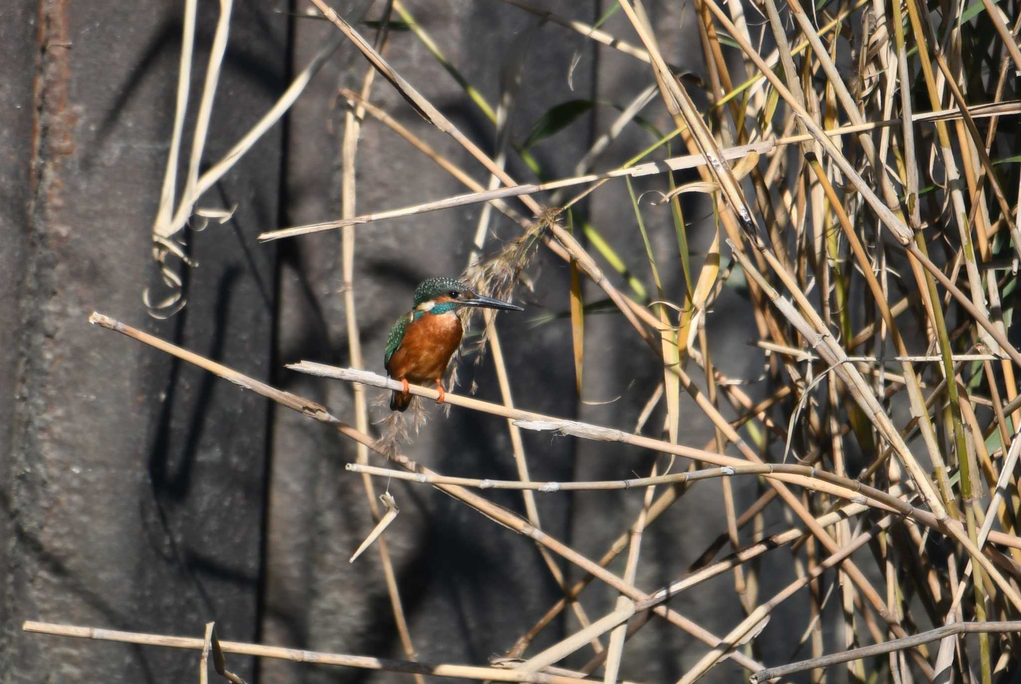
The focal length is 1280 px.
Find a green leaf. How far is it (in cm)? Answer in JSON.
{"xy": [557, 120], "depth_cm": 76.8}
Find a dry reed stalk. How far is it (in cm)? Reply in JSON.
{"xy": [356, 354], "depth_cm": 84.2}
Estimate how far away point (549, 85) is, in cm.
107.1
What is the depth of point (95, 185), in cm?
90.4
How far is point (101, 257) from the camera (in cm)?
90.9
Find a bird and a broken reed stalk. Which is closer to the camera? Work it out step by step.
Bird: at (431, 335), depth ≈ 95.1 cm
Broken reed stalk: at (411, 465), depth ≈ 72.1 cm
Comparison: 72.1 < 95.1
Closer to the camera: broken reed stalk
